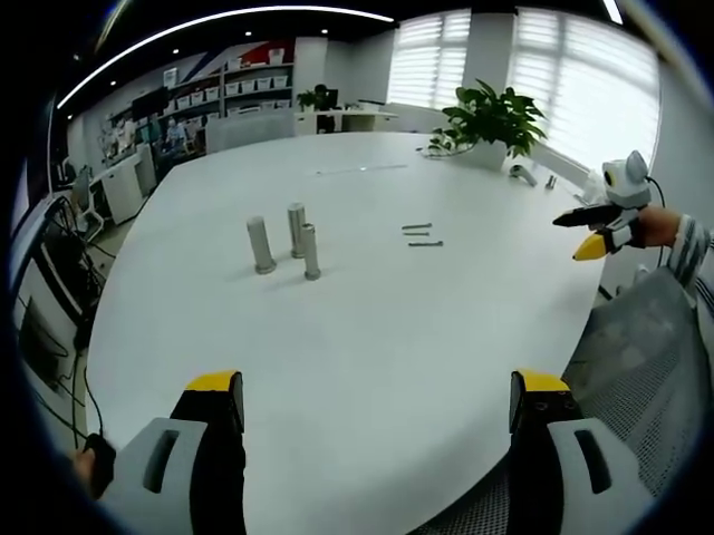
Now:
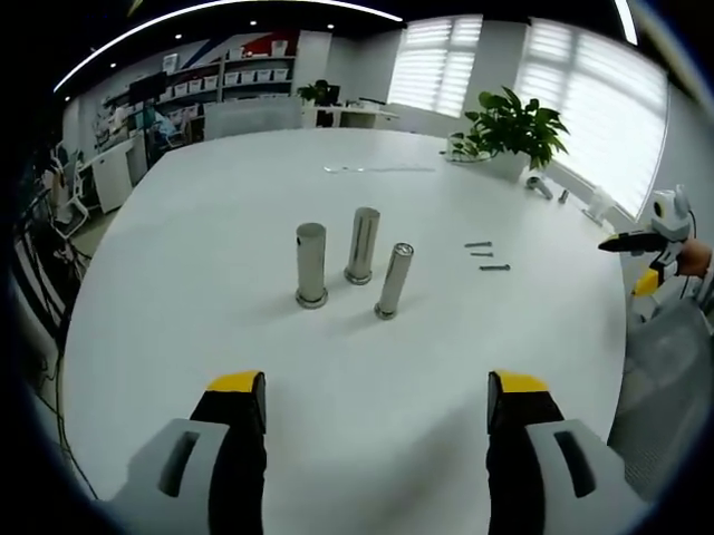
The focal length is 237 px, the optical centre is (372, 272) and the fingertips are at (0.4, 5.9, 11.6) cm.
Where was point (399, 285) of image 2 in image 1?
[312, 253]
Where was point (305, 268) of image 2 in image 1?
[256, 249]
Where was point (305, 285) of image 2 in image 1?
[259, 261]
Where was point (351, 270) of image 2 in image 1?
[294, 249]
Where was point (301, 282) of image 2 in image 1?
[257, 259]
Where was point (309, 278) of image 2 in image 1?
[261, 255]
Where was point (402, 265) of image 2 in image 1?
[309, 238]
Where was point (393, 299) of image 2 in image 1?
[312, 264]
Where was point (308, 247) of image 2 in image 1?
[255, 233]
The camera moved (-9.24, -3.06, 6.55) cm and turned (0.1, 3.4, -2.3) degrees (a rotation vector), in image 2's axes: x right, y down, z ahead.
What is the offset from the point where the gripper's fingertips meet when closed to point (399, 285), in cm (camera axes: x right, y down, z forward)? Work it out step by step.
In image 1: (312, 253)
Lens distortion: small
With the camera's turn undone = (312, 253) rotated by (-0.1, -3.4, 2.3) degrees = (298, 250)
Parallax in x = 298 - 399 = -101 px
Pixels from centre = 298 - 372 = -74 px
Depth = (focal length * move right - pixels from centre * move ahead) / parallax = (237 * (-9.24) - (-74) * 6.55) / (-101) = (-2189.88 - (-484.7)) / (-101) = -1705.18 / (-101) = 16.9 cm
Right of the camera = (x - centre x) * depth / focal length = (399 - 372) * 16.9 / 237 = 1.9 cm
Down from the camera = (y - centre y) * depth / focal length = (285 - 272) * 16.9 / 237 = 0.9 cm
Offset = (right, down, depth) - fingertips = (1.9, 0.9, 16.9) - (0.4, 5.9, 11.6) = (1.5, -5.0, 5.3) cm
If I closed now, would that point be between the fingertips? no
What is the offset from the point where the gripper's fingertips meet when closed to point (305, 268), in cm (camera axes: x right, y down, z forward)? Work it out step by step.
In image 1: (256, 249)
Lens distortion: too large to triangulate
Depth by eye: about 15.9 cm
Right of the camera = (x - centre x) * depth / focal length = (305 - 372) * 15.9 / 237 = -4.5 cm
Down from the camera = (y - centre y) * depth / focal length = (268 - 272) * 15.9 / 237 = -0.3 cm
Offset = (right, down, depth) - fingertips = (-4.5, -0.3, 15.9) - (0.4, 5.9, 11.6) = (-4.9, -6.2, 4.3) cm
If I closed now, would that point be between the fingertips? no
